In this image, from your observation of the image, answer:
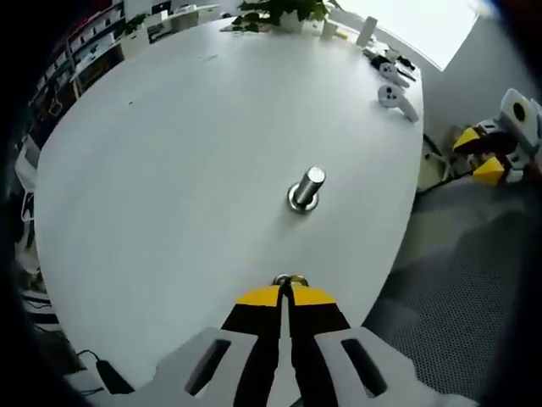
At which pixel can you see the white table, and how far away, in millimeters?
[169,170], 209 millimeters

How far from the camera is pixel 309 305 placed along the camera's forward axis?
77 millimetres

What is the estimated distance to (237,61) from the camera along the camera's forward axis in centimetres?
33.2

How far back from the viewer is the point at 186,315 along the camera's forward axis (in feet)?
0.504

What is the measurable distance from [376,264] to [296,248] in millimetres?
113

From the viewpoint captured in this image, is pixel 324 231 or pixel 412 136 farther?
pixel 412 136

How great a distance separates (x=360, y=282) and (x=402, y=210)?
14.0cm

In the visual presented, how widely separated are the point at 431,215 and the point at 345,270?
0.584 feet

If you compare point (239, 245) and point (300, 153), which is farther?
point (300, 153)

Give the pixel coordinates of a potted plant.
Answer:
(280, 12)

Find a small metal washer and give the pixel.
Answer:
(289, 279)

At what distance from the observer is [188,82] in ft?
0.924

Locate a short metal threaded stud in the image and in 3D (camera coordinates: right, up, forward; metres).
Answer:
[306, 187], at (0.023, 0.018, 0.170)

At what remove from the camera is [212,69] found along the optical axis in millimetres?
307

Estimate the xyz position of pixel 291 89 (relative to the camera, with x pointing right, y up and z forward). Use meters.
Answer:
(0.019, 0.235, 0.305)

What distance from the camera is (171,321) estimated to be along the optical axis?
0.146 meters

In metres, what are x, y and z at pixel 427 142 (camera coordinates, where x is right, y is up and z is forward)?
(1.867, 0.833, 1.634)

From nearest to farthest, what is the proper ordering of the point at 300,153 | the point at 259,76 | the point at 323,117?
the point at 300,153 < the point at 323,117 < the point at 259,76

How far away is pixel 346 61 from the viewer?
43.7 cm

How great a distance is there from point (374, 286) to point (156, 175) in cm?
33.3

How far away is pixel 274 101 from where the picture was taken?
28.3cm
